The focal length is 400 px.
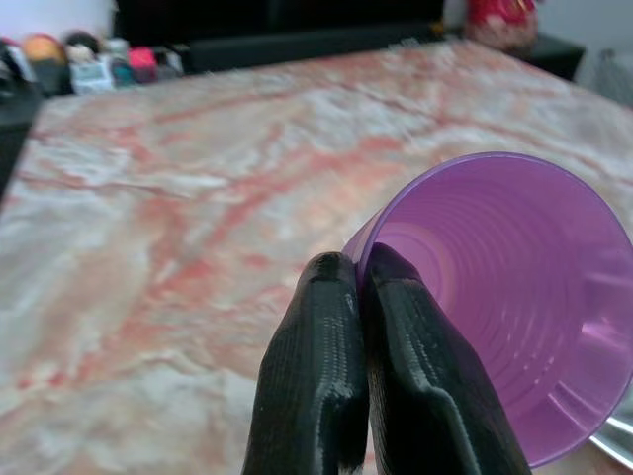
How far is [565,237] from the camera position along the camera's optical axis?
0.368ft

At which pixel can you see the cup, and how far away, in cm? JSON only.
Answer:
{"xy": [504, 298], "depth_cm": 13.8}

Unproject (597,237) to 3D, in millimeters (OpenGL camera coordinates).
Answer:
(71, 0, -102)

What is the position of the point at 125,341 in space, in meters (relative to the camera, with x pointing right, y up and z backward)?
(-0.152, -0.080, -0.314)

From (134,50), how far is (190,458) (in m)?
1.190

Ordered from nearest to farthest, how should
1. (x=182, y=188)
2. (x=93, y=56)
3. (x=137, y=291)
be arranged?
(x=137, y=291) → (x=182, y=188) → (x=93, y=56)

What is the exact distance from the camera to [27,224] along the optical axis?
1.426ft

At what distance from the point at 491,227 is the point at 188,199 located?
38.2cm

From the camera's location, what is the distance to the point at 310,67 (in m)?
0.772

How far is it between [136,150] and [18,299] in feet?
0.850

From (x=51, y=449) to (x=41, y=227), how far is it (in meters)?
0.261

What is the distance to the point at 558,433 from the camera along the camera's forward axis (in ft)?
0.330

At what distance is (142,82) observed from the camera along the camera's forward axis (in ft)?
3.587

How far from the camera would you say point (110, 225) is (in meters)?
0.427

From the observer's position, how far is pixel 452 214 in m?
0.141

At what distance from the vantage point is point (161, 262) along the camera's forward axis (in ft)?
1.244

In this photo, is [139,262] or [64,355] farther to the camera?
[139,262]

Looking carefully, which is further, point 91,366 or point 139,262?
point 139,262
